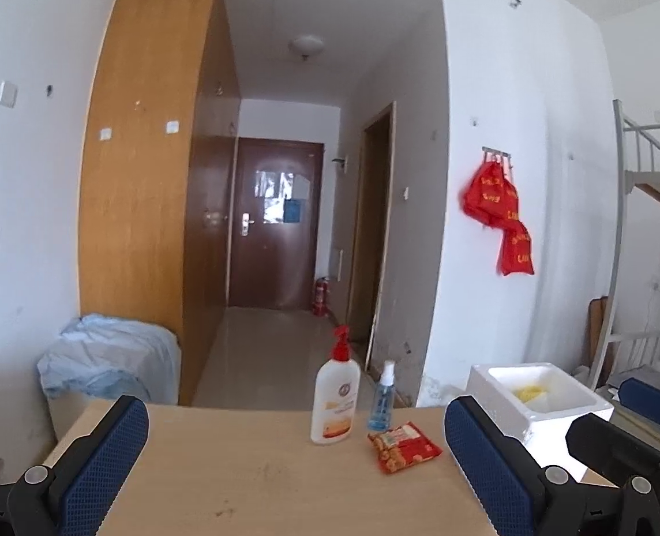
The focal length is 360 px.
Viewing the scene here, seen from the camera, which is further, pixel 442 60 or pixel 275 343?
pixel 275 343

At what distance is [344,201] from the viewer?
3.705m

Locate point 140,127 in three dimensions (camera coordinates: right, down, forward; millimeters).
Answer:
(-898, -704, 1456)

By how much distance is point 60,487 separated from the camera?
51 mm

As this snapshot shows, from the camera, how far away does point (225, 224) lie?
3.450 metres

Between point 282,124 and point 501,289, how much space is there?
3186 mm

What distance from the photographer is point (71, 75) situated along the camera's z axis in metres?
1.127

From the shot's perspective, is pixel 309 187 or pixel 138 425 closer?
pixel 138 425

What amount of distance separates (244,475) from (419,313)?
162.3 cm

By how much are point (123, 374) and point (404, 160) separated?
6.561 ft

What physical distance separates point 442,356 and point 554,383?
1.393 metres

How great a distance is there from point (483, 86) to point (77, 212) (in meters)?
2.226

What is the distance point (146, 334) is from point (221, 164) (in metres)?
1.701

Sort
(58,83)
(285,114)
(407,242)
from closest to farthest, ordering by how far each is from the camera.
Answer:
(58,83), (407,242), (285,114)

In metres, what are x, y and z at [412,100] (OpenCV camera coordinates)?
(0.547, -1.081, 2.077)

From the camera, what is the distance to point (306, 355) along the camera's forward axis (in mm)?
2876

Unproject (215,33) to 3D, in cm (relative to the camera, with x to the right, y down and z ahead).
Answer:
(-62.5, -139.7, 167.4)

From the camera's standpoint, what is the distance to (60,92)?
107.8 cm

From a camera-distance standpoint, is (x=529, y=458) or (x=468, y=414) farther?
(x=468, y=414)

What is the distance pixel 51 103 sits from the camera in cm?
103.3

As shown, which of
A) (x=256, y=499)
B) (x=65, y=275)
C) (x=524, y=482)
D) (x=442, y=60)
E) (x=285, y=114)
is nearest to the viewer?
(x=524, y=482)

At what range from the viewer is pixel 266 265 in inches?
163.46

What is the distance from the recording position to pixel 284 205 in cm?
410.4
